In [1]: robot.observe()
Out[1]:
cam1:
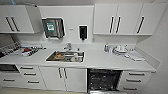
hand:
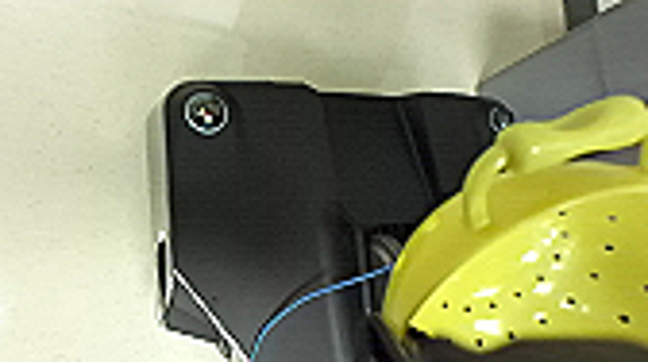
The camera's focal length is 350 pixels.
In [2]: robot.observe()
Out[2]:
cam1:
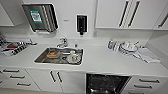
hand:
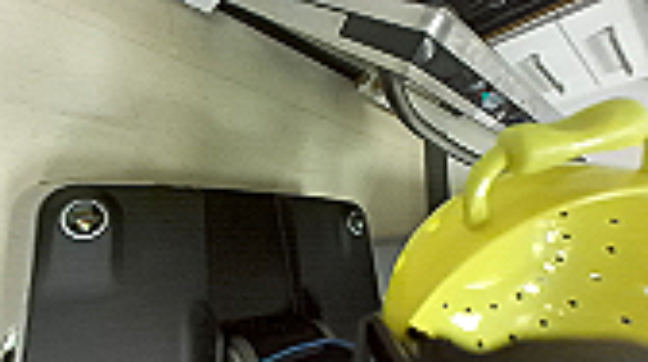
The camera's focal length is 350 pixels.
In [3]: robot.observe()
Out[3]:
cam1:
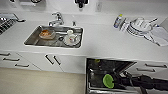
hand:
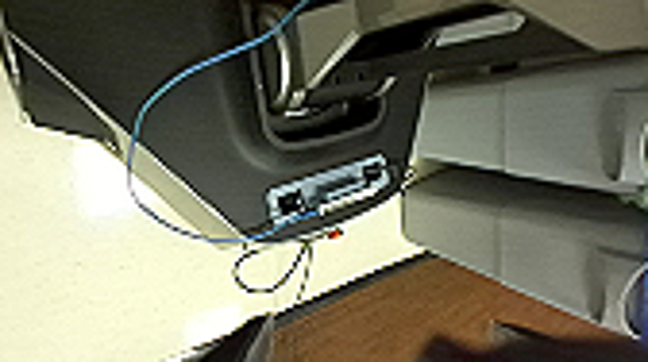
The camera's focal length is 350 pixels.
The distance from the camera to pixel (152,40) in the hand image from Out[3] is 39.0 centimeters.
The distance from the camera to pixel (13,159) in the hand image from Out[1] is 61.3 centimeters.
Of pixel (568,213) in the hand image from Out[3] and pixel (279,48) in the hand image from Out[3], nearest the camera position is pixel (279,48) in the hand image from Out[3].
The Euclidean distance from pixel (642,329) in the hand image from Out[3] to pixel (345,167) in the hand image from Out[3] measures 66.4 centimeters.
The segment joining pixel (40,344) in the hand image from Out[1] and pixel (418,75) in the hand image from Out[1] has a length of 93.0 centimeters.
